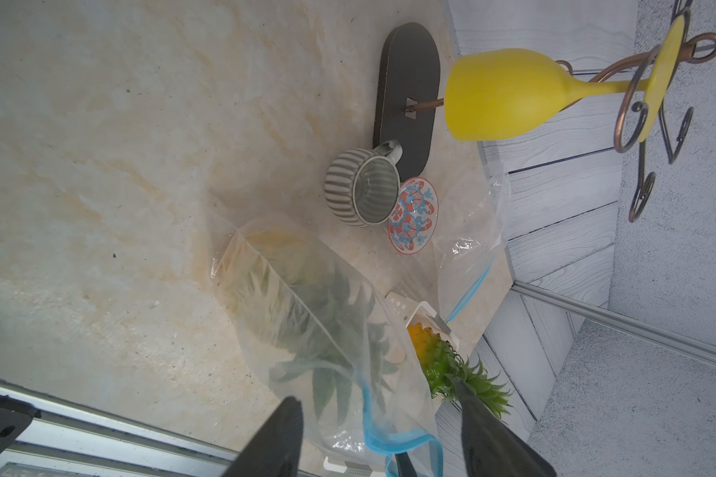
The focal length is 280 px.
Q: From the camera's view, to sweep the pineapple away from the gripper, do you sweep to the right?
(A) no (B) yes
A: B
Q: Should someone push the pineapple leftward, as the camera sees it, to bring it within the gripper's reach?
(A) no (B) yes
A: B
